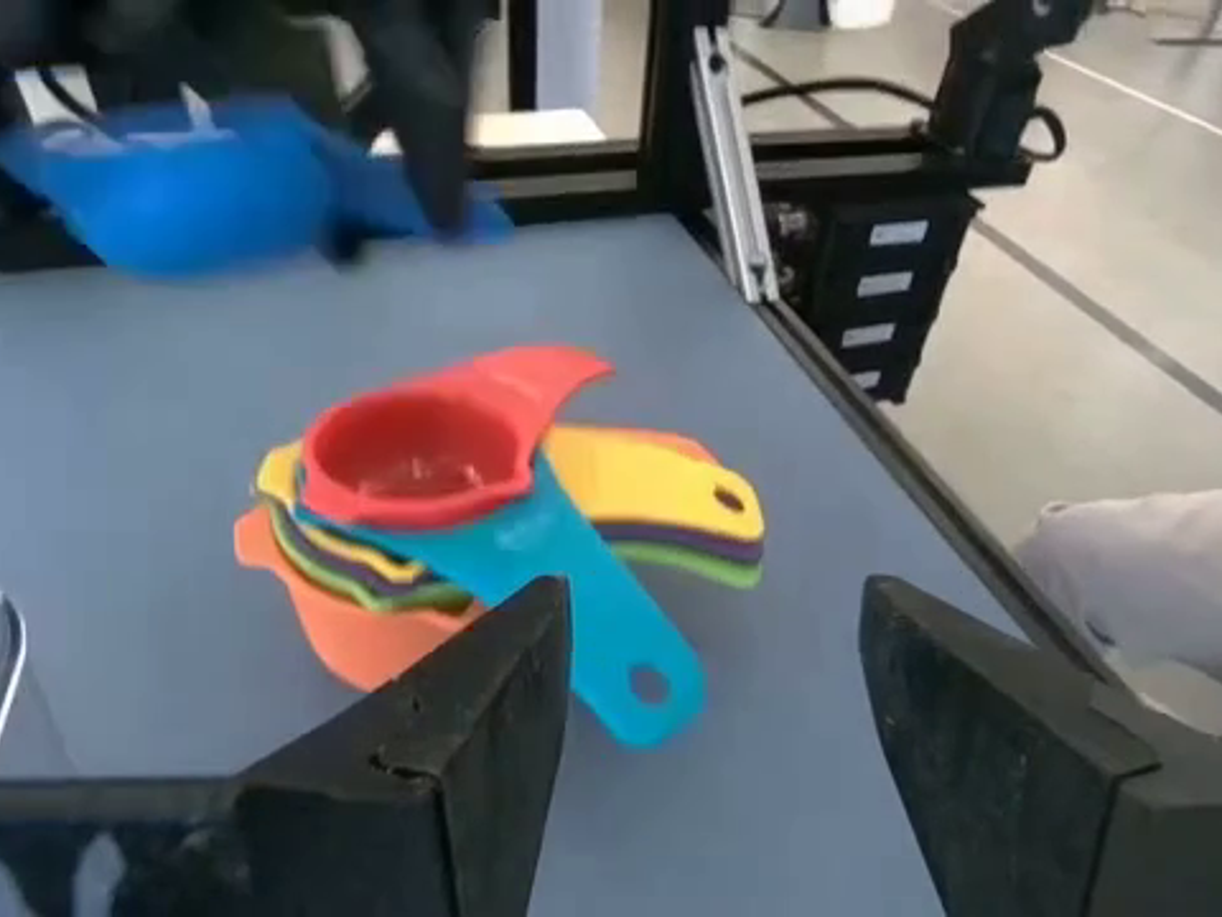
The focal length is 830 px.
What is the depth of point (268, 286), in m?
0.408
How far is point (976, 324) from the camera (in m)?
2.045
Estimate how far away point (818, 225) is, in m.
0.552
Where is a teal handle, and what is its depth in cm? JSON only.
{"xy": [530, 538], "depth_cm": 20.8}
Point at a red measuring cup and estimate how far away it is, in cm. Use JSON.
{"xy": [418, 449], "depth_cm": 24.5}
